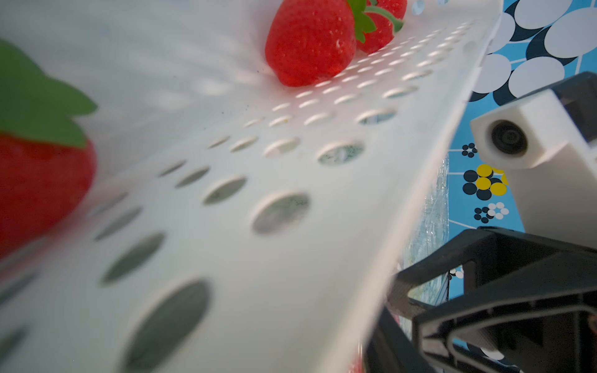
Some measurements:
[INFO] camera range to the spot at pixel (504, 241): 13.0 centimetres
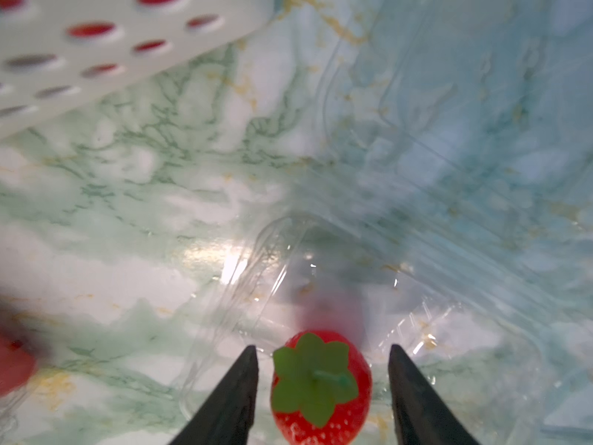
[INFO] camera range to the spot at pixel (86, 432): 16.2 centimetres
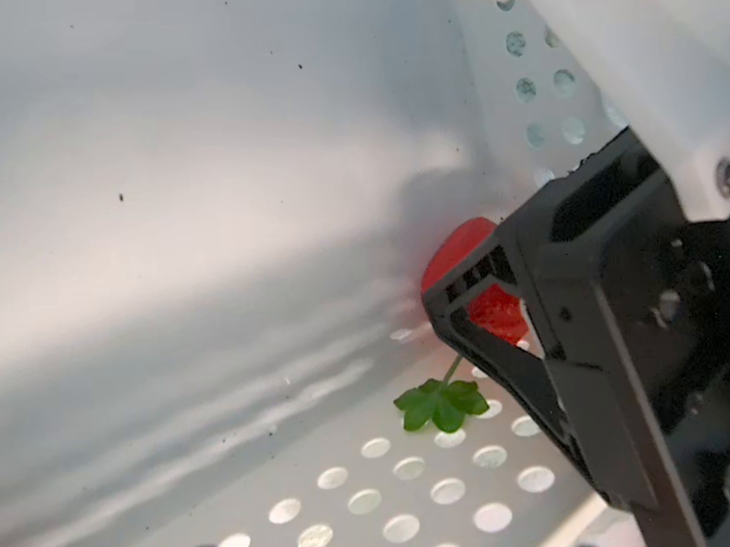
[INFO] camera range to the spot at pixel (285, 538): 17.4 centimetres
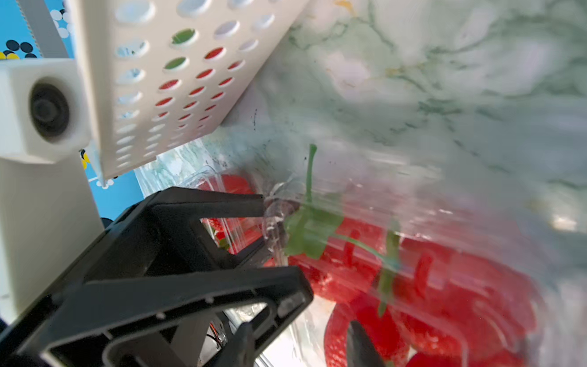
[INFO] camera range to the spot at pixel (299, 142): 14.6 centimetres
